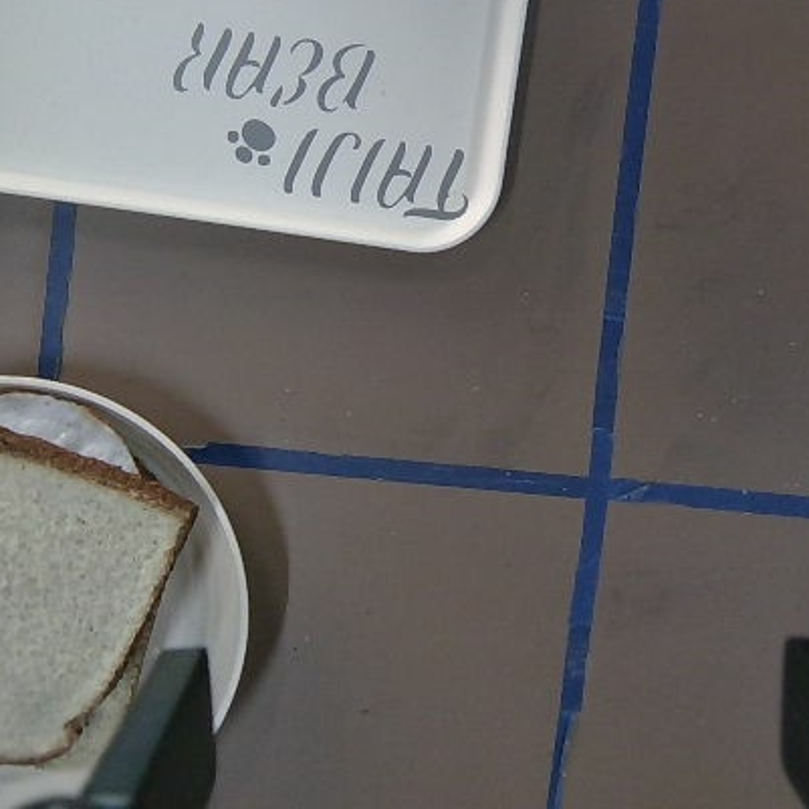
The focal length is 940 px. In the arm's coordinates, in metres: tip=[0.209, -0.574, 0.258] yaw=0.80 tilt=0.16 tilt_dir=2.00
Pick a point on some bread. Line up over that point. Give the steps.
Bread: at (25, 557)
Spot straight below the gripper: (419, 477)
Error right in the image ≈ -0.157 m
Error up in the image ≈ -0.021 m
Image right, in the arm's axes = (cos(yaw), sin(yaw)) = (cos(0.80), sin(0.80)) = (0.697, 0.717)
Image up, in the arm's axes = (-sin(yaw), cos(yaw)) = (-0.717, 0.697)
Move = error right * image right + error up * image up = -0.157 * (0.697, 0.717) + (-0.021) * (-0.717, 0.697) = (-0.094, -0.127) m
Target = tip + move = (0.209, -0.574) + (-0.094, -0.127) = (0.115, -0.701) m
Distance to move = sqrt((-0.094)^2 + (-0.127)^2) = 0.158 m
Lined up already (within 0.02 m)? 0.158 >= 0.02, so no
